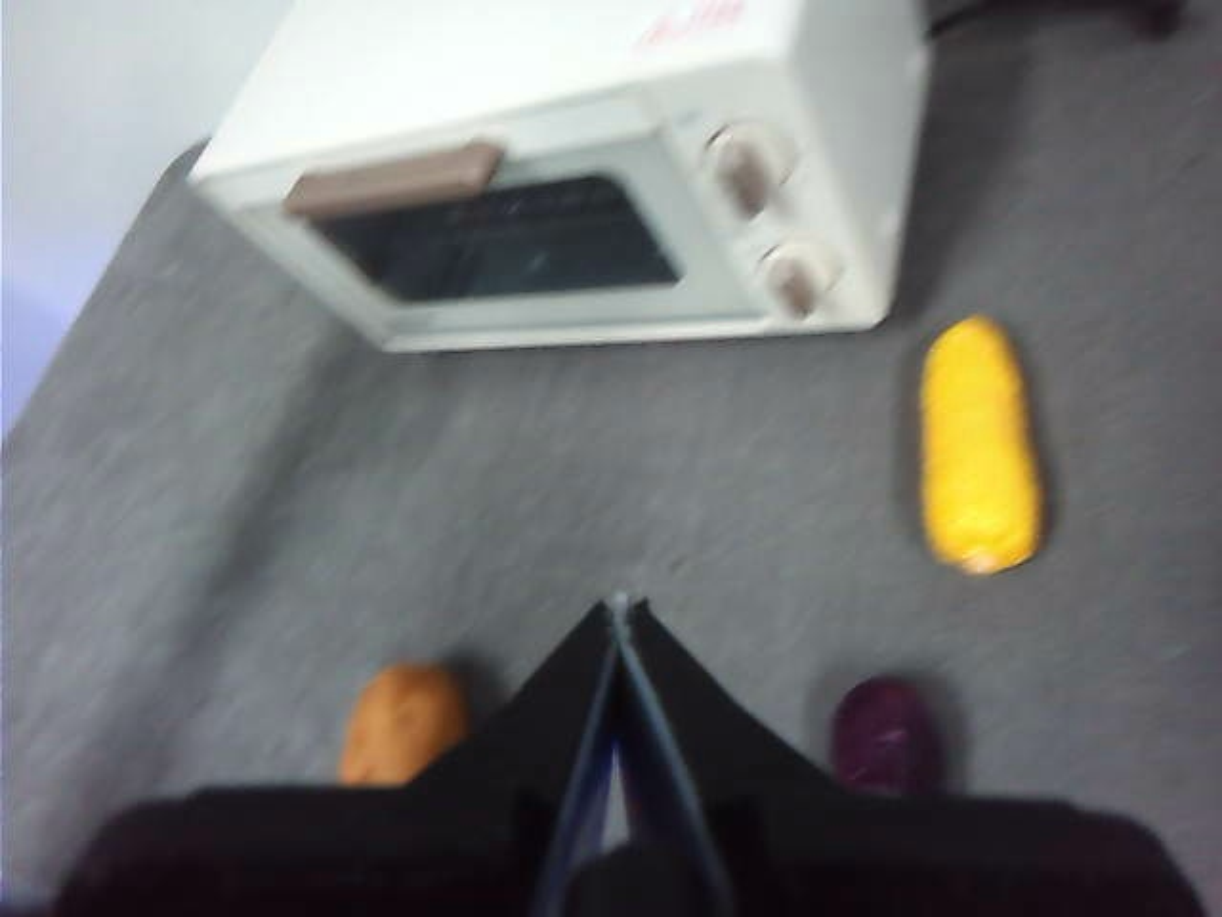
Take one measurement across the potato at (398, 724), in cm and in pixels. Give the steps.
Real size ≈ 6.1 cm
Edges: (348, 724), (468, 724)
Size in the image = 468 - 348 = 120 px
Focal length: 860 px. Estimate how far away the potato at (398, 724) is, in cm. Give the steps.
Distance from the camera = focal length × real size / size in the image = 860 × 6.1 / 120 = 43.7 cm
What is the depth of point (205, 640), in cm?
60.2
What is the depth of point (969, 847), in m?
0.055
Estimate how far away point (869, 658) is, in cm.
39.9
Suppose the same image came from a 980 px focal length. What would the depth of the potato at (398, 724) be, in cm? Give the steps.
Distance from the camera = focal length × real size / size in the image = 980 × 6.1 / 120 = 49.8 cm
